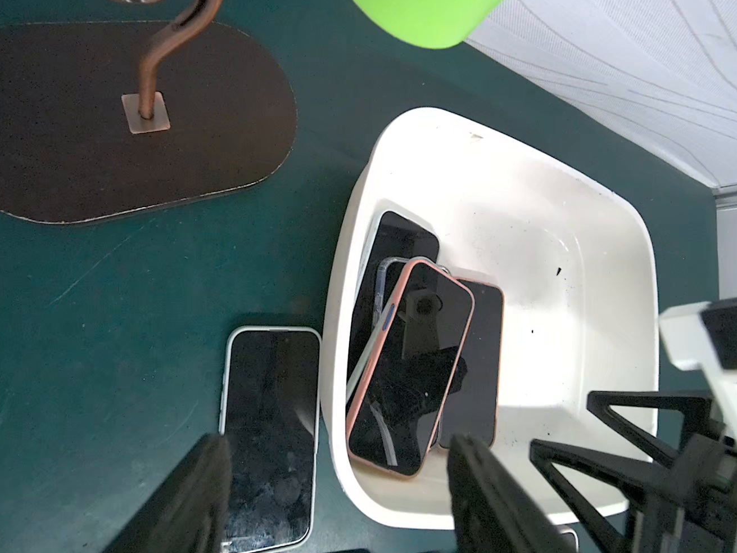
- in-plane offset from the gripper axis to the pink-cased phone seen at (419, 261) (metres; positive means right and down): (0.063, 0.060)
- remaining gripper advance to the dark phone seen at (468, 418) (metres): 0.182
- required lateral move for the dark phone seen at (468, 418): right
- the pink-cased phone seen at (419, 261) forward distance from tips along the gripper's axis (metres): 0.203
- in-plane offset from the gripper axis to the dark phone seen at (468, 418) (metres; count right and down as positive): (0.118, 0.204)
